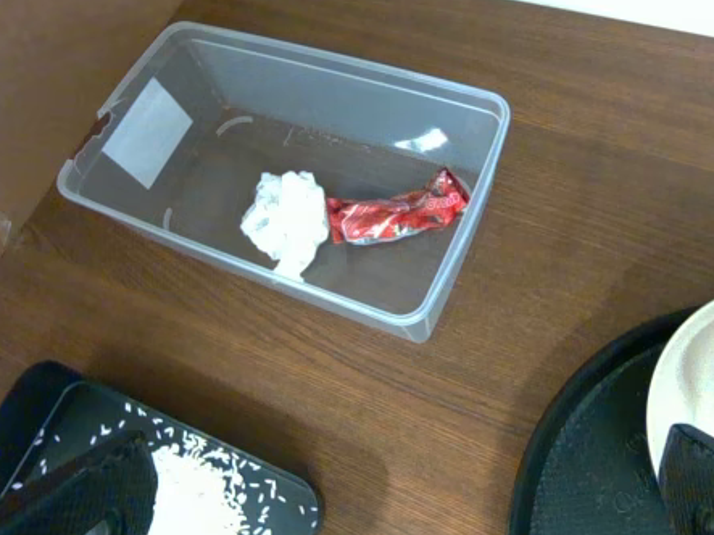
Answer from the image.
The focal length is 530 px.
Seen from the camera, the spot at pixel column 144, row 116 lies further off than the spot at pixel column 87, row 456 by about 38.7 cm.
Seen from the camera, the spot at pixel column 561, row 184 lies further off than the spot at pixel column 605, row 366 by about 7.2 cm.
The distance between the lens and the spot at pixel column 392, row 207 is 42.6 cm.
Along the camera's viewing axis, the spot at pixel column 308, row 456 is 40.1 cm out.
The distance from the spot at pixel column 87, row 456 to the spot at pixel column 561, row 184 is 43.1 cm.
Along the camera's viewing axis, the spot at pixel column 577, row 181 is 43.8 cm out.
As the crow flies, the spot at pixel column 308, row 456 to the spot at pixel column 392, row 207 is 20.5 cm.
